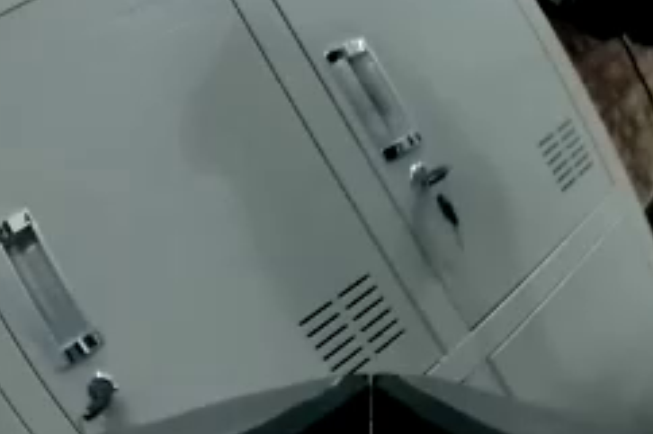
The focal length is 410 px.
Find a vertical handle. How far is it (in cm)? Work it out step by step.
Location: (398, 130)
Edges: (343, 43), (406, 153)
Span in the image = sqrt((406 - 343)**2 + (153 - 43)**2) = 127 px
Real span ~ 10.9 cm
Distance from the camera = focal length * real span / span in the image = 410 * 10.9 / 127 = 35.2 cm
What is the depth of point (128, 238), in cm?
25.0
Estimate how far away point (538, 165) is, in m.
0.405
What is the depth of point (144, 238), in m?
0.255
